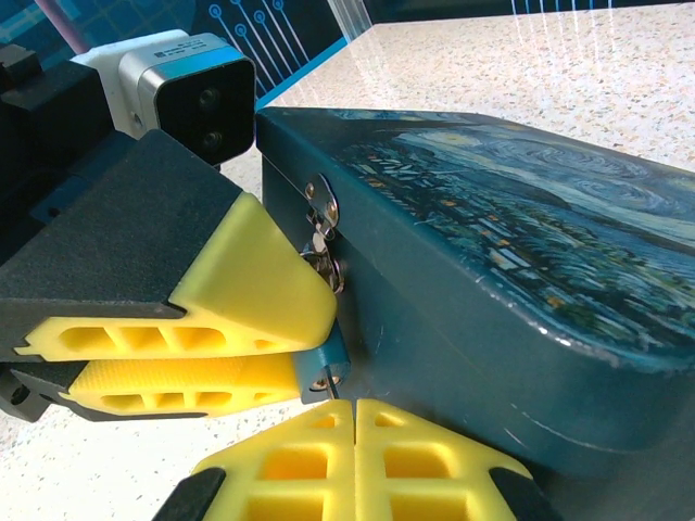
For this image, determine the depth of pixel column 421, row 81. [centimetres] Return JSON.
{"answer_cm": 44.3}
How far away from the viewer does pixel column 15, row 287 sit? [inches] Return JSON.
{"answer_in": 3.1}
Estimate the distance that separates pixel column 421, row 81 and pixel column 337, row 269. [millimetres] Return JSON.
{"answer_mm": 386}
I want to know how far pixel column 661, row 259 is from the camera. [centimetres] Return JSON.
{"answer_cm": 7.9}
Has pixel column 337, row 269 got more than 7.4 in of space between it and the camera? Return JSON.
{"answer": false}
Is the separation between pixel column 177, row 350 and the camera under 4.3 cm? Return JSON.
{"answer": false}
